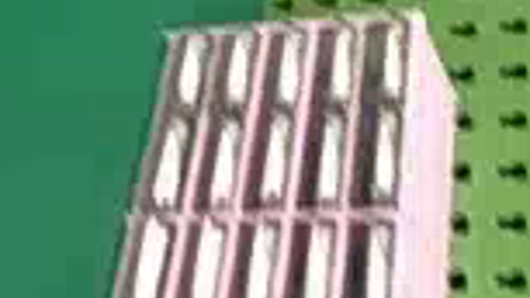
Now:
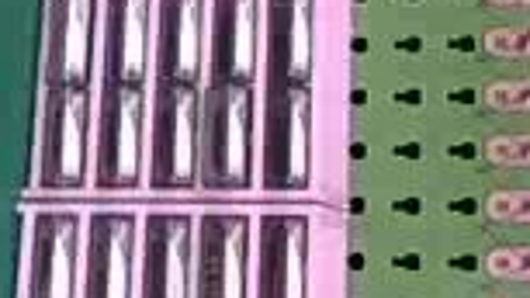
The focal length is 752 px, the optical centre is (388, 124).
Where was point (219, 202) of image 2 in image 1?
out of view
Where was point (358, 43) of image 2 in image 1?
[456, 279]
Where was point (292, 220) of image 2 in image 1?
out of view
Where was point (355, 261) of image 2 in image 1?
out of view
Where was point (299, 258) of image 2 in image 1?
out of view
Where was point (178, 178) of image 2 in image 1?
out of view
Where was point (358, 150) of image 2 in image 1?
out of view
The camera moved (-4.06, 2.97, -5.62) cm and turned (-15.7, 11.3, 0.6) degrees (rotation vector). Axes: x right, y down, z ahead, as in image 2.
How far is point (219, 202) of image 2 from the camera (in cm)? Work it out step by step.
Same point in image 1: out of view, so can't triangulate
Estimated depth: about 53.0 cm
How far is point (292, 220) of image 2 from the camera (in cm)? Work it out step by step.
Same point in image 1: out of view, so can't triangulate
Estimated depth: about 52.6 cm
